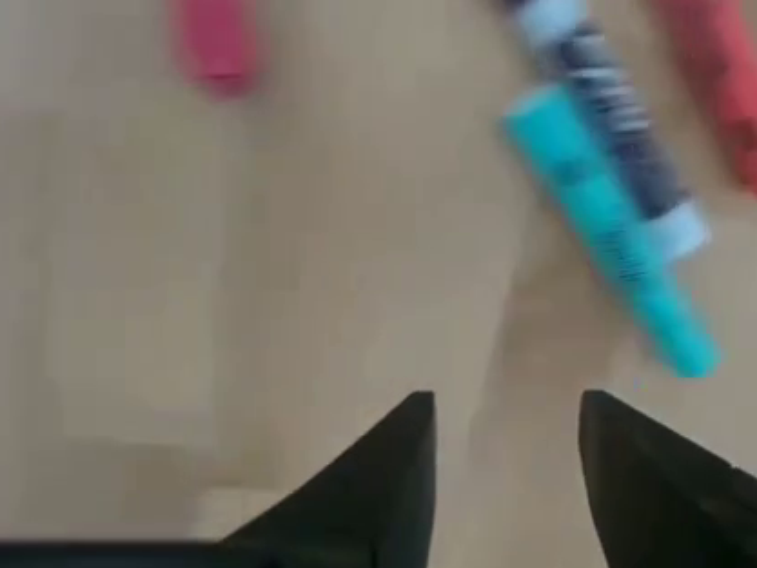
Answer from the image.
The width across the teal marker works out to 0.018 m.
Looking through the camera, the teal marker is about 0.170 m away.
